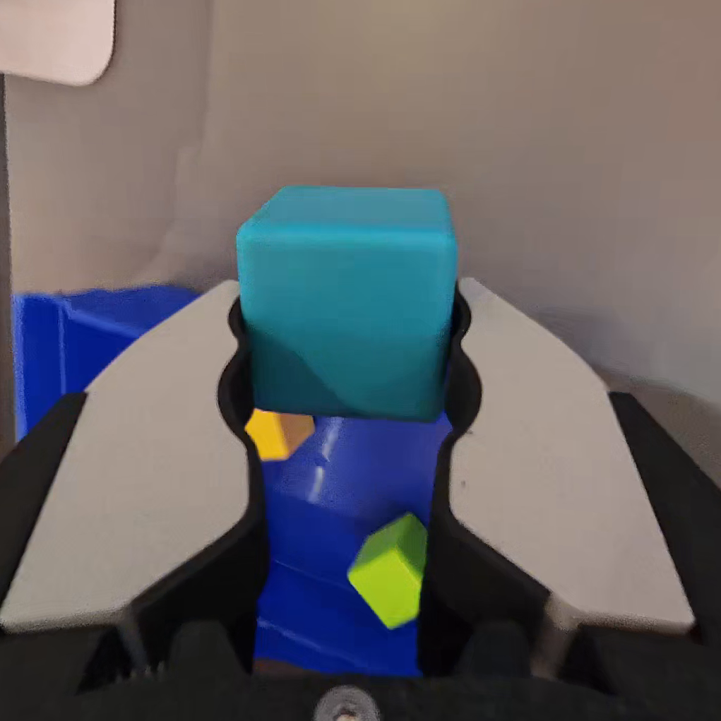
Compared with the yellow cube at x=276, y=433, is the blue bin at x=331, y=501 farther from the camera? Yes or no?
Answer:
Yes
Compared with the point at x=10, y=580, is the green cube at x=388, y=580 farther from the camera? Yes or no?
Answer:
Yes
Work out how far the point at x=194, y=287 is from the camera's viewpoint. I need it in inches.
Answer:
14.7 inches
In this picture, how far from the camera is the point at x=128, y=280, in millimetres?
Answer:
391 millimetres
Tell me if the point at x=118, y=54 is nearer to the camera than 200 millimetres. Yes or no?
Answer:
No
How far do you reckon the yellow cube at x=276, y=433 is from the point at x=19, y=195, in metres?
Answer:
0.263 metres
